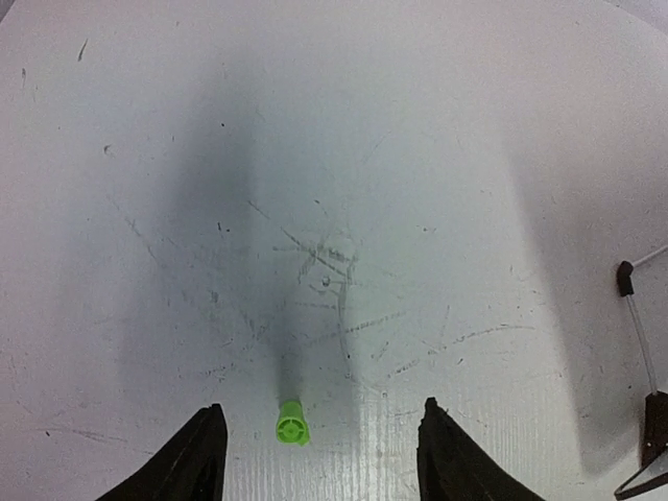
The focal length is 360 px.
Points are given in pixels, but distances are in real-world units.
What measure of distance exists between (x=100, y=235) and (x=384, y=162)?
6.73 inches

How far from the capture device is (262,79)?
0.21 meters

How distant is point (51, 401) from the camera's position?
0.15m

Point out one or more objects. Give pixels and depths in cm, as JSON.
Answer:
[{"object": "green marker cap", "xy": [292, 423], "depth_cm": 12.7}]

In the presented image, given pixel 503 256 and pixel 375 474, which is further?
pixel 503 256

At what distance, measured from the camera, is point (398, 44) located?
23.1cm

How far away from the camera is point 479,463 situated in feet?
0.20

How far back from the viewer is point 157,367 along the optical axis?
0.16 m

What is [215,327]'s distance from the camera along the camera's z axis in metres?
0.17

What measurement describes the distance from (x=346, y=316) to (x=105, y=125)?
0.19 meters

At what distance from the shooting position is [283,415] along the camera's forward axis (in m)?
0.13

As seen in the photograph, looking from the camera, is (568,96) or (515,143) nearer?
(515,143)

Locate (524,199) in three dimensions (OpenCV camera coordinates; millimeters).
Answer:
(129, -28, 204)

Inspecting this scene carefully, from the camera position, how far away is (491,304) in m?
0.18

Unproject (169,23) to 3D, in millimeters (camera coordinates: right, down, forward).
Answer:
(-122, -173, 224)

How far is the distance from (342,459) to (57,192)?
0.23 m

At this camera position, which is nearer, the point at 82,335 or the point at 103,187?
the point at 82,335

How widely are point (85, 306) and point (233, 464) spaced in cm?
11.7
